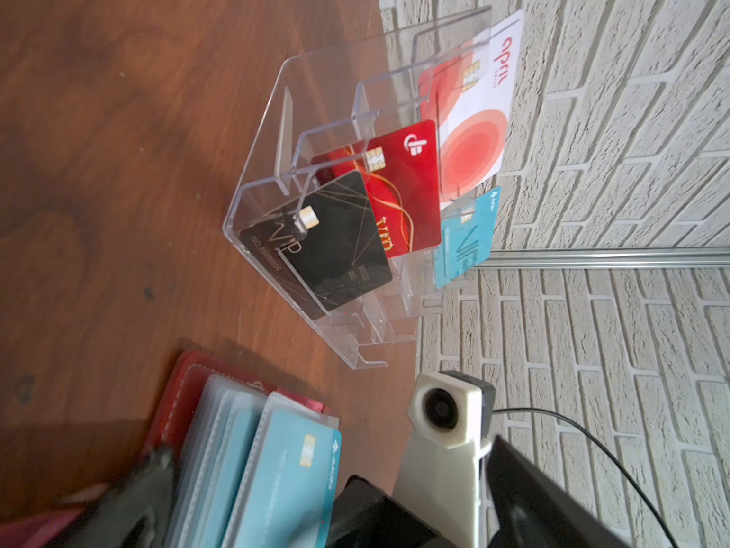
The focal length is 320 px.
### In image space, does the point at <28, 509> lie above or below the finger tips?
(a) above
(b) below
(b)

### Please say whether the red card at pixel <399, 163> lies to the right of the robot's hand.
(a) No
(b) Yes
(b)

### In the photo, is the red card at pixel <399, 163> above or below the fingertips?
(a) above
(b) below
(a)

